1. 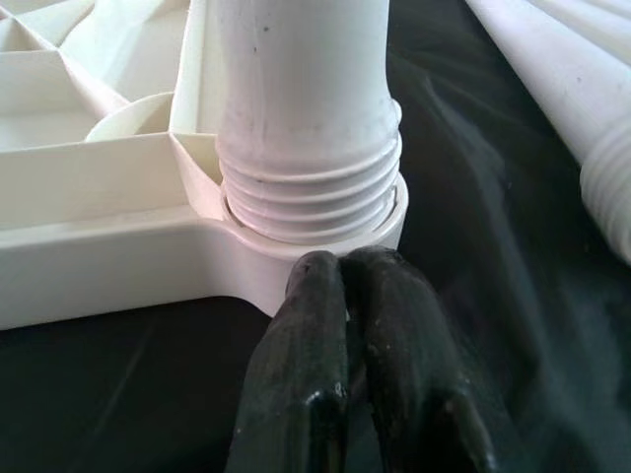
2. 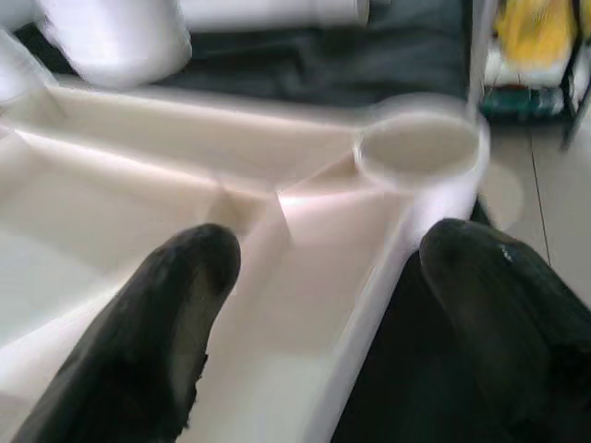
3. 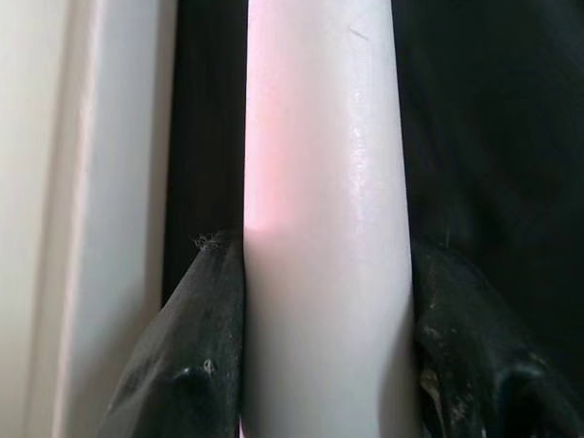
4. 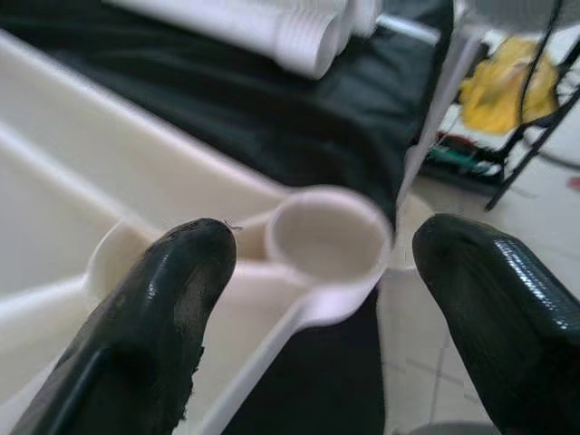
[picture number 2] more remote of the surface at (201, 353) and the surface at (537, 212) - The surface at (537, 212).
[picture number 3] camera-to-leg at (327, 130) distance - 0.075 metres.
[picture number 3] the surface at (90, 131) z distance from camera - 0.088 metres.
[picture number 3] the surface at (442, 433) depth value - 0.067 metres.
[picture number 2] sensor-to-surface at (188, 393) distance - 0.072 metres.
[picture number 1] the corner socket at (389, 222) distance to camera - 0.101 metres.
